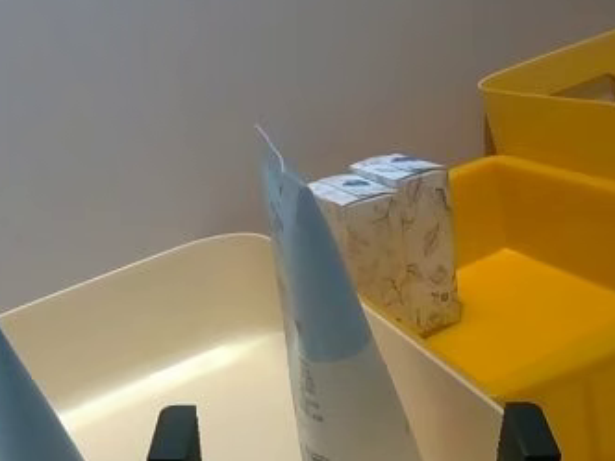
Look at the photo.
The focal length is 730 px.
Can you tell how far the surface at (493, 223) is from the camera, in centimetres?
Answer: In camera coordinates, the surface at (493, 223) has a depth of 52.0 centimeters.
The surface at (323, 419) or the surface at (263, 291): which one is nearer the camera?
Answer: Of the surface at (323, 419) and the surface at (263, 291), nearest the camera position is the surface at (323, 419).
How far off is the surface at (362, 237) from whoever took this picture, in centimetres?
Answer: The depth of the surface at (362, 237) is 39.9 centimeters.
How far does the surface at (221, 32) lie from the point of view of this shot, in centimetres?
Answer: In camera coordinates, the surface at (221, 32) has a depth of 46.6 centimeters.
